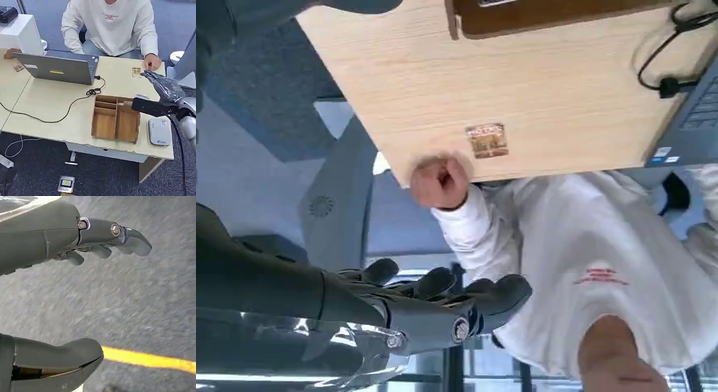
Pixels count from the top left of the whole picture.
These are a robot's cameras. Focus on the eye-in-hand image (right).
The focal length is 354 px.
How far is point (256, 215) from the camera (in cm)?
264.0
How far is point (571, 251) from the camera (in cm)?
84.5
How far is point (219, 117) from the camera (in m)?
1.616
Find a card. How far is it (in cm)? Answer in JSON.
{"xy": [486, 139], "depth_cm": 53.4}
